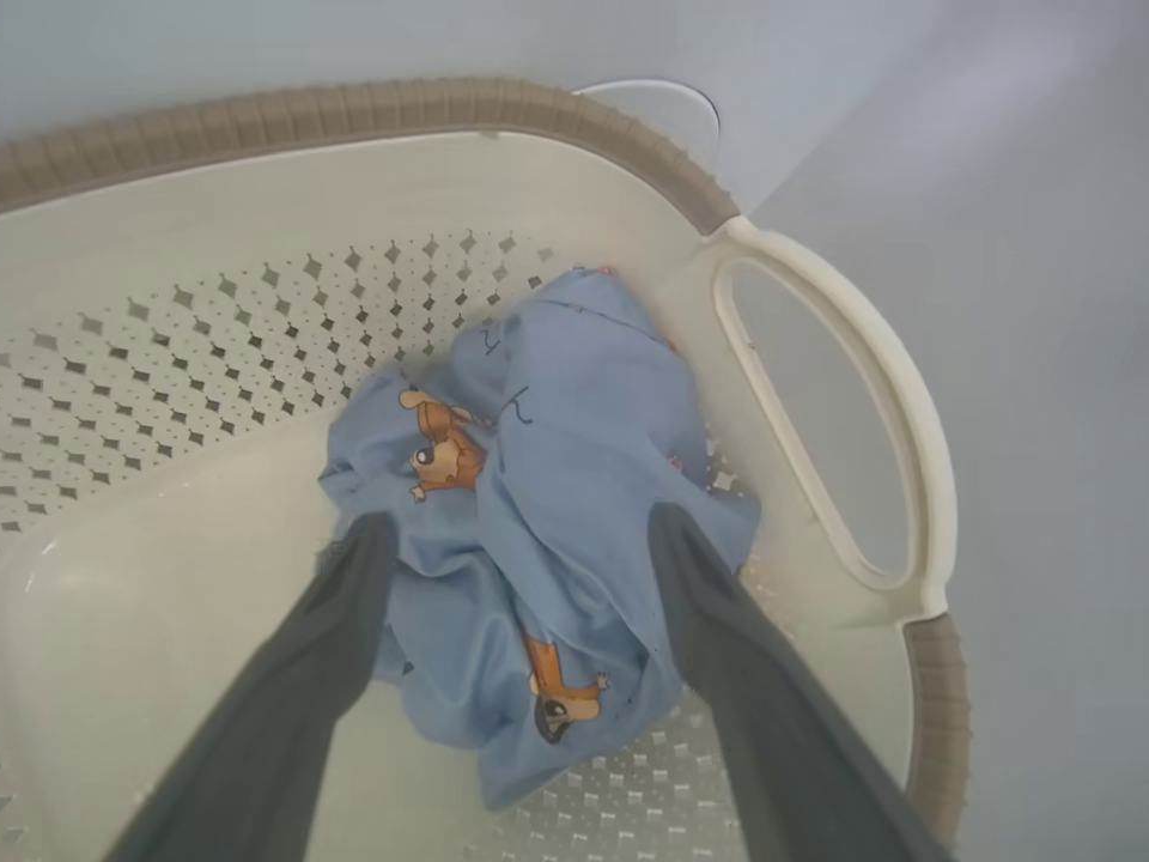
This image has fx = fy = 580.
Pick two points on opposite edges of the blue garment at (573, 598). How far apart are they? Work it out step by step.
True span ~ 13.9 cm
Endpoints: (447, 364), (644, 728)
Apparent span = sqrt((644 - 447)**2 + (728 - 364)**2) = 414 px
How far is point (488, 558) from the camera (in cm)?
18.1
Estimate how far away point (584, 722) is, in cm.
17.8
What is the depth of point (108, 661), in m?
0.22
